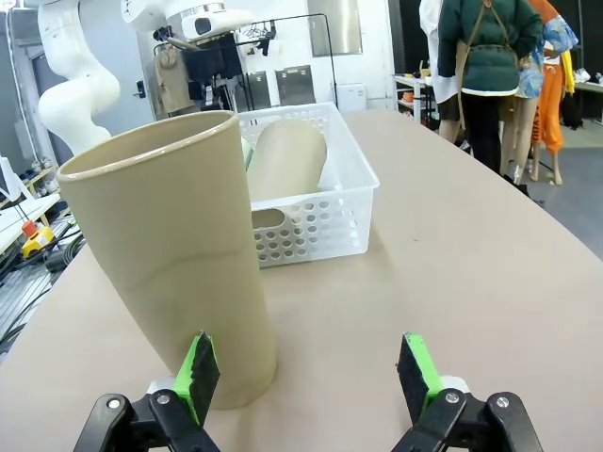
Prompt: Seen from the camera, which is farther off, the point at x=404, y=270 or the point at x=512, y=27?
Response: The point at x=512, y=27

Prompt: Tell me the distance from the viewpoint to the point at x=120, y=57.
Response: 118.7 inches

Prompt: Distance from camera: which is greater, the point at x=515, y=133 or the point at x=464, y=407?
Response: The point at x=515, y=133

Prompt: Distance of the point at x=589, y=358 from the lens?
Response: 6.6 inches

